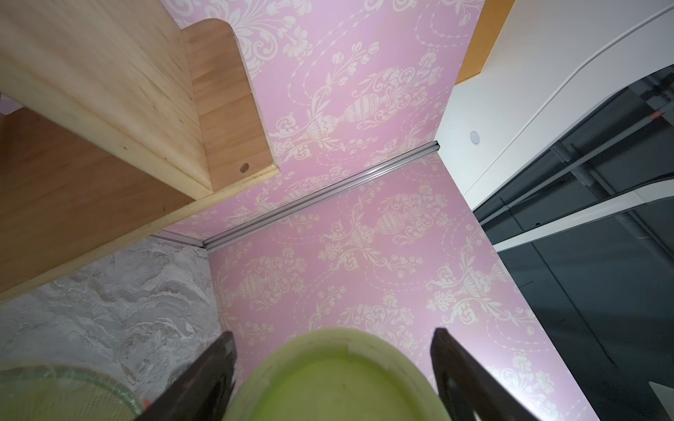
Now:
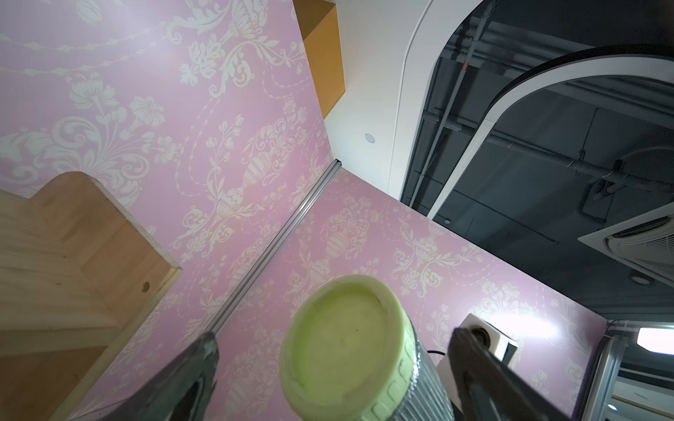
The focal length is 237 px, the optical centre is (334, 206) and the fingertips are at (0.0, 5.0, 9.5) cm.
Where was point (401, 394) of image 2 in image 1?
out of view
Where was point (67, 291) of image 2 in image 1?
[185, 132]
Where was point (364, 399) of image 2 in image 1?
out of view
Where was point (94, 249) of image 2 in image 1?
[215, 105]
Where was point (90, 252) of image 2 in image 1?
[211, 105]
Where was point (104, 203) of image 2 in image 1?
[238, 66]
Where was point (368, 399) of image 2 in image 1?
out of view
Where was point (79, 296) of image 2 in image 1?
[192, 142]
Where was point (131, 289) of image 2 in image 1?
[232, 162]
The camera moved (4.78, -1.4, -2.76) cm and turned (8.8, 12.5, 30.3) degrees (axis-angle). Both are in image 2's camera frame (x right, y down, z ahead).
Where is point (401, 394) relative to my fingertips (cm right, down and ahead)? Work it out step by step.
Same point in image 1: out of view, so can't triangulate
Depth ≈ 11.1 cm
Right of the camera ≈ 3.2 cm
Down from the camera ≈ 8.3 cm
Offset = (right, down, depth) − fingertips = (3.2, 8.3, 11.1) − (0.0, 5.0, 9.5) = (3.2, 3.3, 1.6) cm
Is that point where the fingertips would close? no
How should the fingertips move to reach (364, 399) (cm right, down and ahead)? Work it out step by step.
Same point in image 1: out of view, so can't triangulate
Depth ≈ 10.7 cm
Right of the camera ≈ 1.4 cm
Down from the camera ≈ 8.2 cm
Offset = (right, down, depth) − fingertips = (1.4, 8.2, 10.7) − (0.0, 5.0, 9.5) = (1.4, 3.2, 1.2) cm
Is that point where the fingertips would close? no
